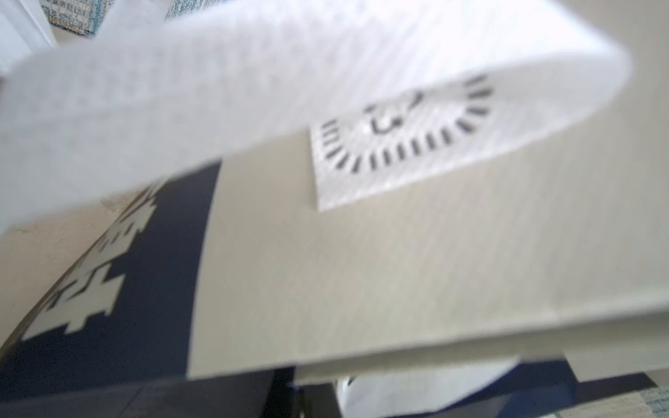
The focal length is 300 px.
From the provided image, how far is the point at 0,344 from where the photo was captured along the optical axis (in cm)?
15.0

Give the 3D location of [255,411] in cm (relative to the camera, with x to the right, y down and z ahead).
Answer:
(-1.9, 4.5, 7.4)

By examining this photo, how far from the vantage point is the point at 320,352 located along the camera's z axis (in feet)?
0.180

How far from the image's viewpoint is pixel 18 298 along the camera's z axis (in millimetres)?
163

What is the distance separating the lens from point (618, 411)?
1.676 ft

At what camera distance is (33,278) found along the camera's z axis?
172 millimetres

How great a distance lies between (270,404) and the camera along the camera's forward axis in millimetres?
70

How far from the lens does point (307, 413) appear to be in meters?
0.070

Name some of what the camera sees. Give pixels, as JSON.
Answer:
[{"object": "beige bag", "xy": [400, 270]}, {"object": "blurred white strap", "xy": [262, 77]}, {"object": "navy panel", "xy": [161, 316]}]

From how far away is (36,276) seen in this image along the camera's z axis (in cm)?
17.4
